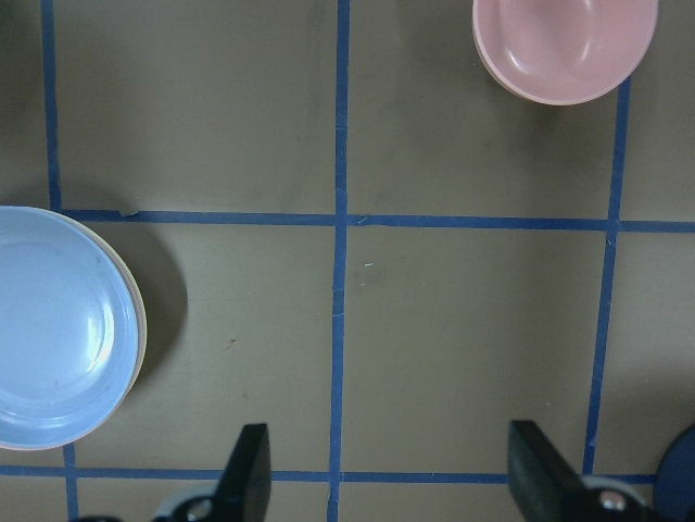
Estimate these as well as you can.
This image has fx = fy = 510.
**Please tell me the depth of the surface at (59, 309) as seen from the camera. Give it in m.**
about 0.44m

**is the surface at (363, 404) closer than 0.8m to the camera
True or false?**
true

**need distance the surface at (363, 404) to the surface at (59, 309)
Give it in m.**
about 0.28m

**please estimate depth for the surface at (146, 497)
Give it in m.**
about 0.47m

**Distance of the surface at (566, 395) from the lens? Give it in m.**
about 0.46m

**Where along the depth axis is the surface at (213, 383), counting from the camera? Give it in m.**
about 0.46m

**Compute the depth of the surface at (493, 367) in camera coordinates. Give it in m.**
about 0.46m

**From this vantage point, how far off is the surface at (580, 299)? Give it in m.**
about 0.45m

